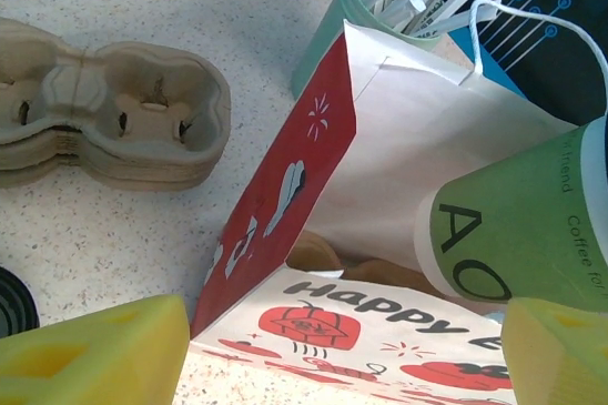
Going to the cup and then back again, does the gripper move leftward first, in the camera's view?
A: yes B: no
Answer:
B: no
If the cup must leave the photo by the nearest side, which way does it travel, right or left?
A: right B: left
Answer:
A: right
